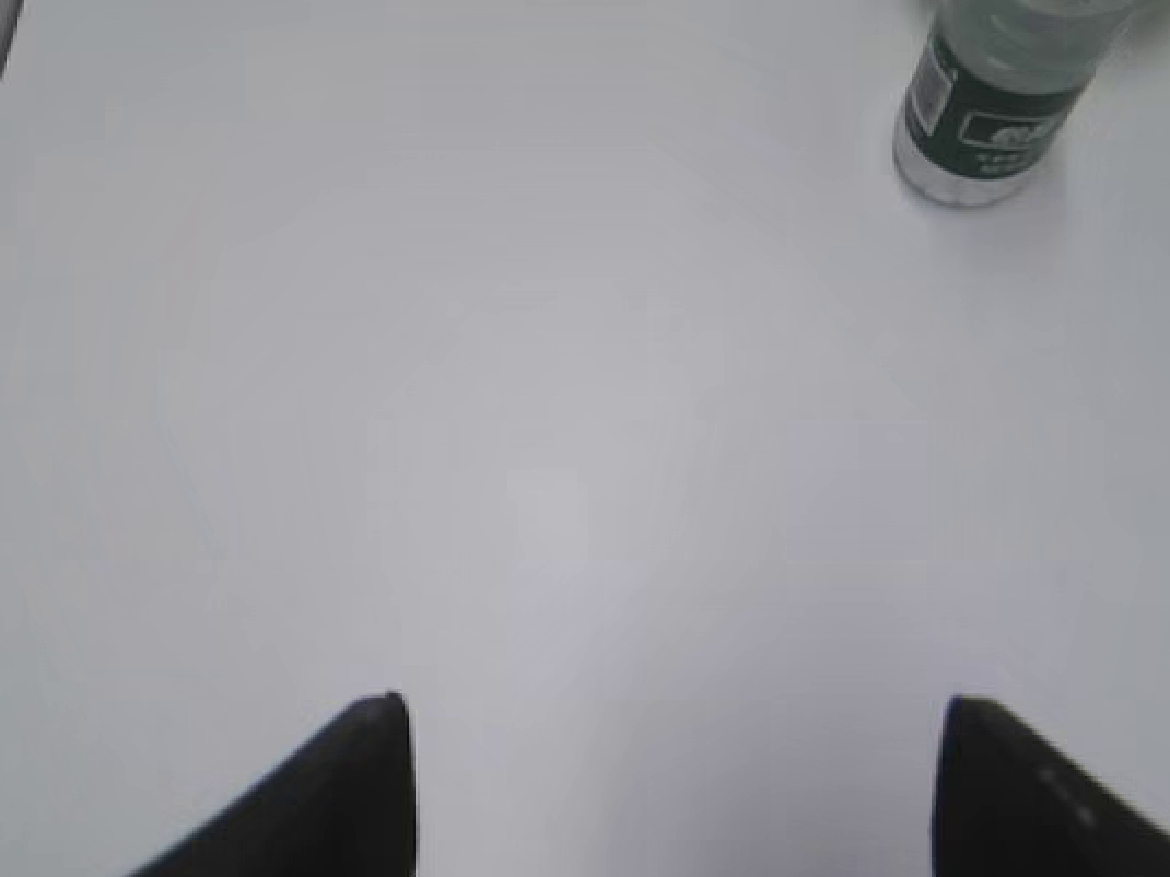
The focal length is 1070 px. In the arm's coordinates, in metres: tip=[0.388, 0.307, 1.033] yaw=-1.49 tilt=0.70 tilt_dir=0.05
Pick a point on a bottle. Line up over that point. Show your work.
Bottle: pixel (1004, 71)
Where the gripper would land: (635, 827)
Gap right in the picture: about 0.118 m
Gap up in the picture: about 0.240 m
Picture right, in the arm's axes = (cos(yaw), sin(yaw)) = (cos(-1.49), sin(-1.49)) = (0.081, -0.997)
Picture up, in the arm's axes = (-sin(yaw), cos(yaw)) = (0.997, 0.081)
Move = gap right * picture right + gap up * picture up = 0.118 * (0.081, -0.997) + 0.240 * (0.997, 0.081) = (0.249, -0.098) m
New position = tip + move = (0.388, 0.307) + (0.249, -0.098) = (0.637, 0.209) m
Distance to move = sqrt(0.249^2 + (-0.098)^2) = 0.268 m
Already lined up (within 0.02 m)? 0.268 >= 0.02, so no
